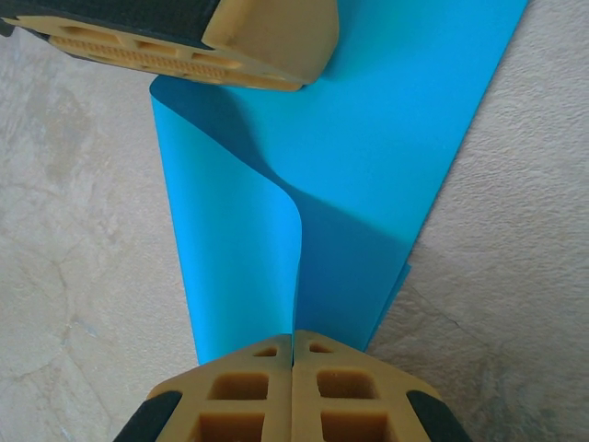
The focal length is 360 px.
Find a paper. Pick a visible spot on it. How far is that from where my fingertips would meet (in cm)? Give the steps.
Where the fingertips would meet: at (295, 349), depth ≈ 9.4 cm
Paper: at (386, 138), depth ≈ 8.7 cm
Forward = object depth - fingertip depth = 8.7 - 9.4 = -0.7 cm
Right of the fingertips ≈ 2.2 cm
Down from the fingertips ≈ -5.3 cm
Straight-line distance = √(forward² + right² + down²) = √((-0.7)² + 2.2² + (-5.3)²) = 5.8 cm
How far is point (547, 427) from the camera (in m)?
0.068
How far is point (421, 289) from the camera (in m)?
0.082
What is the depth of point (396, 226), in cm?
8.5
